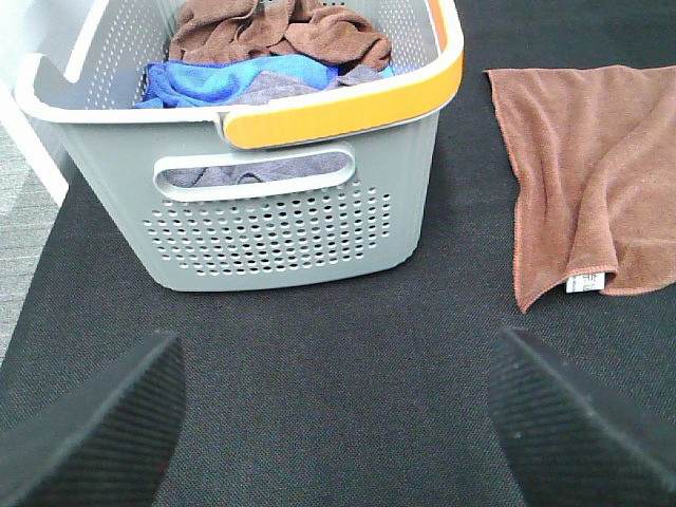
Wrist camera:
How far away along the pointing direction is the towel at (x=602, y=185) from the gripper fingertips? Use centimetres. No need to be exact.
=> approximately 33 centimetres
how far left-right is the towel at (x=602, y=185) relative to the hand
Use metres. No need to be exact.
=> right 0.23 metres
